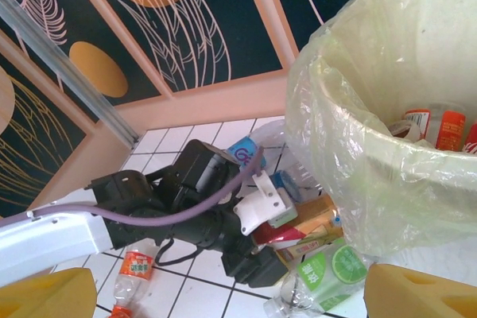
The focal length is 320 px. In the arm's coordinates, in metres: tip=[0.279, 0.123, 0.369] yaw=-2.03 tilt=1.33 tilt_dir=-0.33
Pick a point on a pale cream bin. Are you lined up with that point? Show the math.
Pale cream bin: pixel (342, 132)
Where the gripper would land, going straight down: below the image
Offset right in the image ≈ 0.052 m
Offset up in the image ≈ 0.117 m
Image right, in the arm's axes = (cos(yaw), sin(yaw)) = (cos(-2.03), sin(-2.03)) = (-0.443, -0.896)
Image up, in the arm's axes = (-sin(yaw), cos(yaw)) = (0.896, -0.443)
Move = offset right × image right + offset up × image up = 0.052 × (-0.443, -0.896) + 0.117 × (0.896, -0.443) = (0.082, -0.098) m
Target = tip + move = (0.279, 0.123) + (0.082, -0.098) = (0.361, 0.025) m
Length of the move = √(0.082² + (-0.098)²) = 0.128 m
Lined up (within 0.02 m)? 0.128 ≥ 0.02, so no
